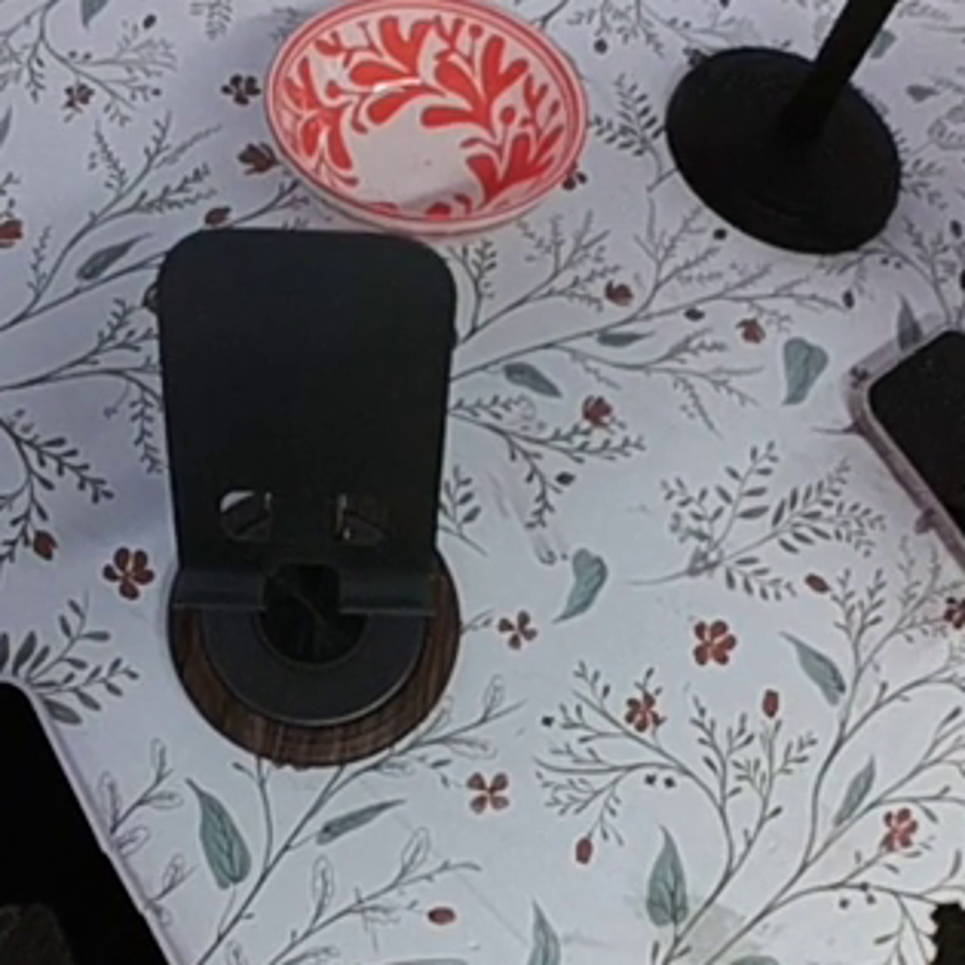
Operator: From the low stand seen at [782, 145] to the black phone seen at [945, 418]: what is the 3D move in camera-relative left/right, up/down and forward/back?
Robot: right 5.4 centimeters; down 12.1 centimeters; back 4.2 centimeters
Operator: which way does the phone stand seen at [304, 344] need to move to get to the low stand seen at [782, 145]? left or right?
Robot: right
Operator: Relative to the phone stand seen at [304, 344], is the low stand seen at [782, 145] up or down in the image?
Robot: up
